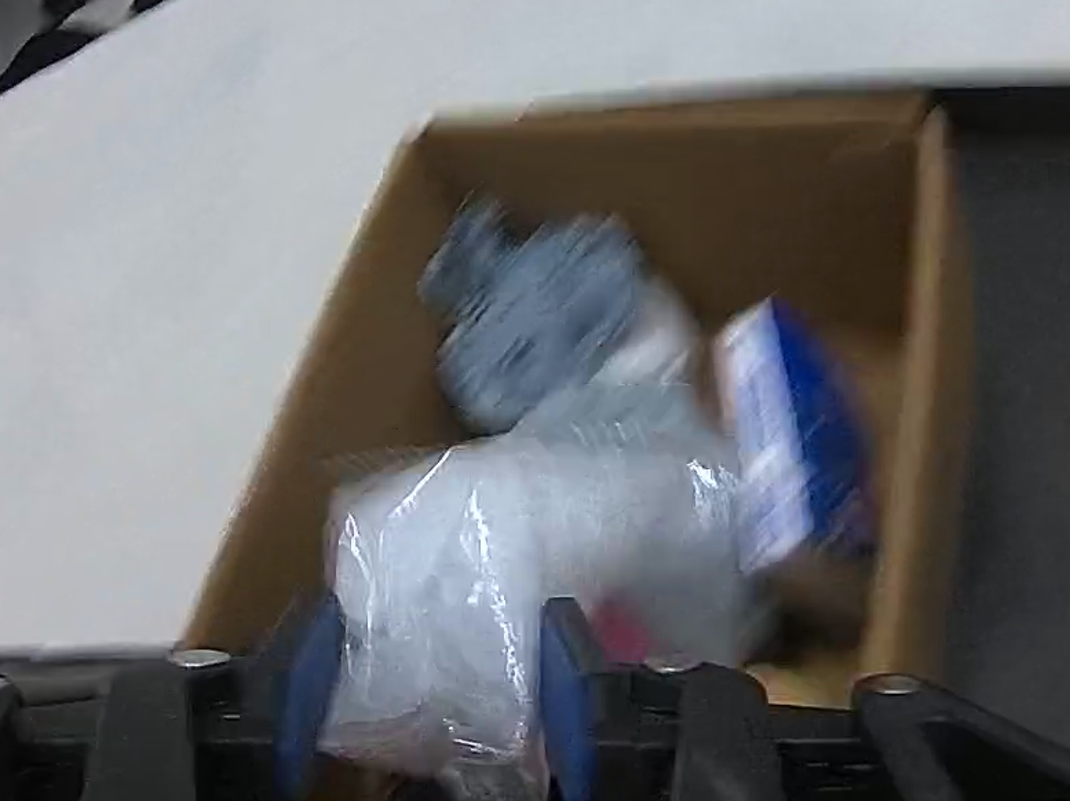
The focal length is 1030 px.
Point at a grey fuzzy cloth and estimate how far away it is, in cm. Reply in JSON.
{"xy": [539, 314], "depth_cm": 27.7}
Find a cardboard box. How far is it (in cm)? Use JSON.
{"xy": [821, 203], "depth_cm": 24.4}
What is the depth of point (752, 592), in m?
0.216
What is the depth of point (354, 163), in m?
0.459
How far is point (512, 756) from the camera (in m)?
0.128
